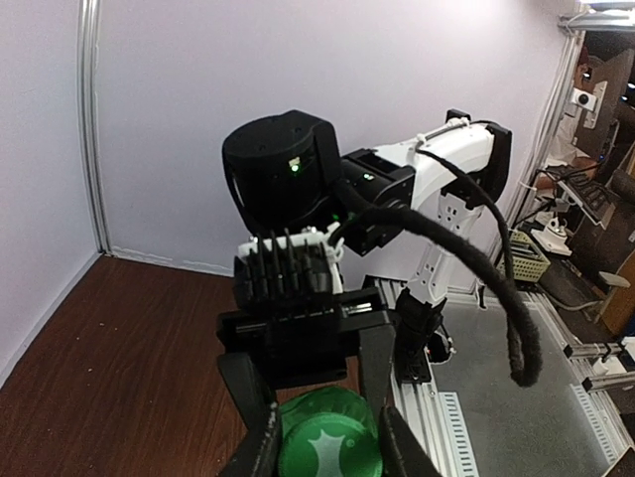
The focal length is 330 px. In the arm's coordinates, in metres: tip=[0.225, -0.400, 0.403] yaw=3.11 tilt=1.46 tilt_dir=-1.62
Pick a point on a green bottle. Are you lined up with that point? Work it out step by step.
Green bottle: at (329, 427)
Spot straight below the gripper: (329, 421)
Gap right in the picture ≈ -0.001 m
Gap up in the picture ≈ -0.007 m
Picture right, in the arm's axes = (cos(yaw), sin(yaw)) = (cos(3.11), sin(3.11)) = (-1.000, 0.032)
Picture up, in the arm's axes = (-sin(yaw), cos(yaw)) = (-0.032, -1.000)
Move = gap right × picture right + gap up × picture up = -0.001 × (-1.000, 0.032) + (-0.007) × (-0.032, -1.000) = (0.001, 0.007) m
Goal = tip + move = (0.225, -0.400) + (0.001, 0.007) = (0.226, -0.393) m
Distance to move = √(0.001² + 0.007²) = 0.007 m
Lined up (within 0.02 m)? 0.007 < 0.02, so yes
